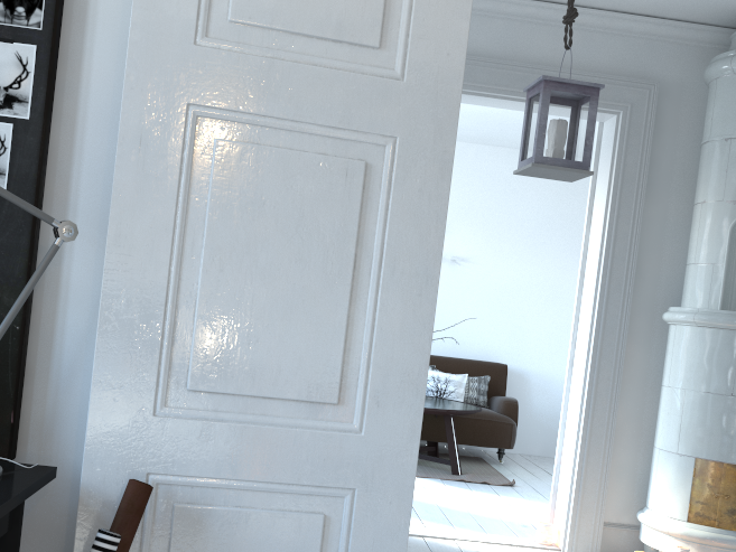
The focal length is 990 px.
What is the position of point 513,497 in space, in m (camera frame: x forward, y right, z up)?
(6.74, 1.00, -1.52)

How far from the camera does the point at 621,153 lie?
5.23 m

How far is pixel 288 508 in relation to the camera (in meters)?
1.97

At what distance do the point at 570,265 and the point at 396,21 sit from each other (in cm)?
749

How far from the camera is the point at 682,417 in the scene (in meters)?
4.81

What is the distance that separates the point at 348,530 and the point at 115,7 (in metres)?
1.18

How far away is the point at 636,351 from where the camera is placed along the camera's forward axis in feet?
17.2

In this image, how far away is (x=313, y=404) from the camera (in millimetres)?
1988

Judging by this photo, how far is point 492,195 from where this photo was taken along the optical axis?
365 inches

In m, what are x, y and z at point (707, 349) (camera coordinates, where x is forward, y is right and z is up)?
(4.76, 1.62, -0.36)

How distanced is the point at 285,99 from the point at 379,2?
274 millimetres

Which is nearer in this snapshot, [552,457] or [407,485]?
[407,485]

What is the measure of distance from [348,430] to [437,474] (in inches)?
217

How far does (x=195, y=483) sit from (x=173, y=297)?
0.37 metres

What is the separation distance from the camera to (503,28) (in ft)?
17.2

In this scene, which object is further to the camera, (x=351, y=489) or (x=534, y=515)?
(x=534, y=515)

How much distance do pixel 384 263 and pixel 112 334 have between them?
555mm

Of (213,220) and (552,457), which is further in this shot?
(552,457)

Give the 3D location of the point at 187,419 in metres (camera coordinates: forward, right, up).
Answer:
(1.92, -0.35, -0.28)

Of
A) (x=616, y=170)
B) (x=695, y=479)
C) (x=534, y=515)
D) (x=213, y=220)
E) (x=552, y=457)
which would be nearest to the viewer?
(x=213, y=220)

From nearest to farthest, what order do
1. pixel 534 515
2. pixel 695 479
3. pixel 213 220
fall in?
1. pixel 213 220
2. pixel 695 479
3. pixel 534 515

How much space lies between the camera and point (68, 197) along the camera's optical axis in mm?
2063

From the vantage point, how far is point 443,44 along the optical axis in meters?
2.05
